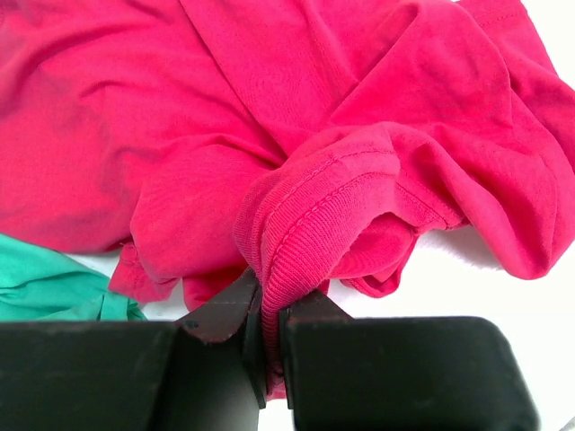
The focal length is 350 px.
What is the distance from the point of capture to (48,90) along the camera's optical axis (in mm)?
276

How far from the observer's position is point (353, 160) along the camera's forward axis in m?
0.12

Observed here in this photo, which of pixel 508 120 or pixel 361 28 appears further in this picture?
pixel 361 28

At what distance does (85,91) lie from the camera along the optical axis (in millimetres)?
269

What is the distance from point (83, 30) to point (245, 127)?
0.15 m

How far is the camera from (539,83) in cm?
21.9

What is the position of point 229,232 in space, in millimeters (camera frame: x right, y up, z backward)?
(-34, -6, -197)

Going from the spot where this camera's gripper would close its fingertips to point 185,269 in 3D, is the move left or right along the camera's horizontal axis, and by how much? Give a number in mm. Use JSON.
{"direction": "left", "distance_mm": 55}

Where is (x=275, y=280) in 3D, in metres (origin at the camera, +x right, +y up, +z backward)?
(-0.004, -0.016, -0.093)

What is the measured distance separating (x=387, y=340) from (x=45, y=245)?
1.045 ft

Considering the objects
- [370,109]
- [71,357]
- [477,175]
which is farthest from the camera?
[370,109]

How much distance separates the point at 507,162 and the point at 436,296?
101mm

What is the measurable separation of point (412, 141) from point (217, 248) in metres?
0.12

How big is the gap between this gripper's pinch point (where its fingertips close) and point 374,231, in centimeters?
6.3

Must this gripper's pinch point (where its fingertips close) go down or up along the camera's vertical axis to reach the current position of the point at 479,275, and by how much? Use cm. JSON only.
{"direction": "down", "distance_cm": 2.2}

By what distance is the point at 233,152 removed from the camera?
25.0 centimetres

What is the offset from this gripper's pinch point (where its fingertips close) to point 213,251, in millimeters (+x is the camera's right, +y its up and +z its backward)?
(-38, -2, -50)

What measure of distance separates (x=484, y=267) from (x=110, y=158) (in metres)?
0.28

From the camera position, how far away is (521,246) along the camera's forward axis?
208 millimetres

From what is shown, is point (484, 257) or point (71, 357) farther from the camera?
point (484, 257)

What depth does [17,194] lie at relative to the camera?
11.04 inches

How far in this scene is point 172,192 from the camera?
0.21 m

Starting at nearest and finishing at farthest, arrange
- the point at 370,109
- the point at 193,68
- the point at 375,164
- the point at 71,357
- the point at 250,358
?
the point at 71,357
the point at 250,358
the point at 375,164
the point at 370,109
the point at 193,68

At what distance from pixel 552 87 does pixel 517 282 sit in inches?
5.07

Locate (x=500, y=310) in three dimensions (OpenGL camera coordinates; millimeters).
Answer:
(146, -62, -242)

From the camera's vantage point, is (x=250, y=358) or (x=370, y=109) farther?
(x=370, y=109)

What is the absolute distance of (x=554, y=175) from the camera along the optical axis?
199 mm
